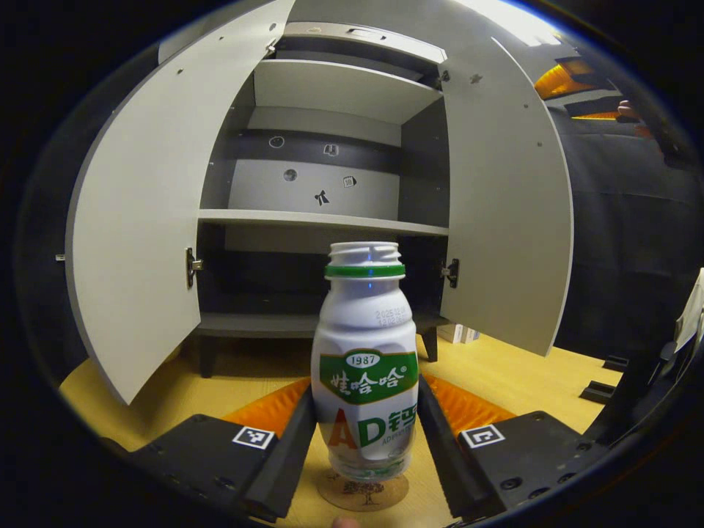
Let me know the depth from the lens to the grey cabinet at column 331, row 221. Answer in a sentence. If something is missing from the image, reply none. I'd estimate 366 millimeters.
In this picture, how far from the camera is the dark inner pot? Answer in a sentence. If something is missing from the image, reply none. none
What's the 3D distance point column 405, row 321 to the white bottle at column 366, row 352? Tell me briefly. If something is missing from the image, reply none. ~24 millimeters
